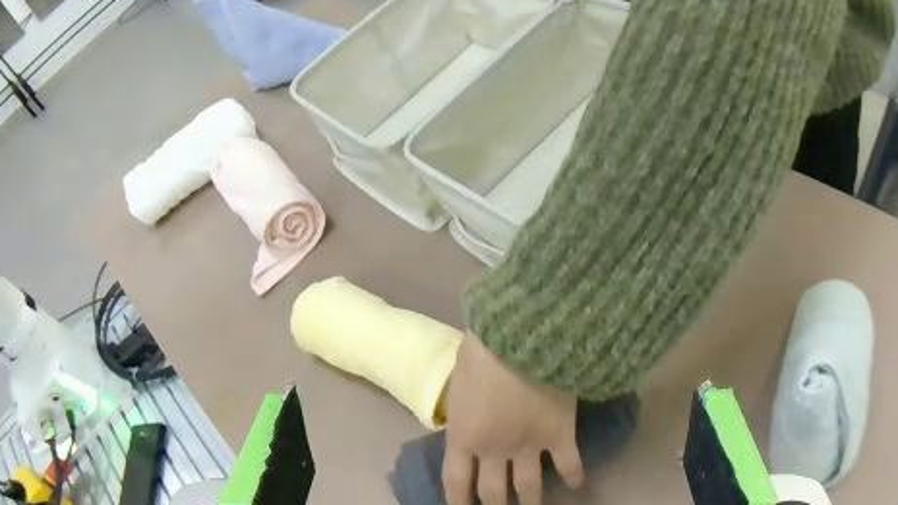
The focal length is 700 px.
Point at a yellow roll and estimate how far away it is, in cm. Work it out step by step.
Position in the image: (397, 349)
Endpoints: (361, 376), (403, 309)
Apparent size = sqrt((403 - 361)^2 + (376 - 309)^2) = 79 px
Physical size: about 7.4 cm
Depth = focal length * physical size / apparent size = 700 * 7.4 / 79 = 65.6 cm
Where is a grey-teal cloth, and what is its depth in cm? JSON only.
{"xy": [604, 422], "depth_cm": 52.9}
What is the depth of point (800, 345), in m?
0.514
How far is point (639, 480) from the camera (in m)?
0.548
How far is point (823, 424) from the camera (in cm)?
39.8
